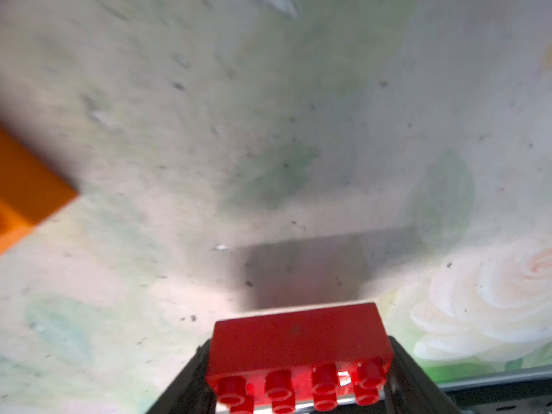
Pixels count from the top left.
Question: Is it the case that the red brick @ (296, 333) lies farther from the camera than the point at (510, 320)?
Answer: Nope.

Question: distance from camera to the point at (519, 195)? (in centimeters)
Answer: 8.3 centimeters.

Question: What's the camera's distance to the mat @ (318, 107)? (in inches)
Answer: 2.8 inches.

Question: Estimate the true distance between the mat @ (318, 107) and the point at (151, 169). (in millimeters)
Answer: 58 millimeters.

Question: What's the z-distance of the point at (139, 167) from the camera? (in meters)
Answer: 0.082 meters.

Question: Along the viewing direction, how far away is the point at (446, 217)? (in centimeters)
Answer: 8.8 centimeters.

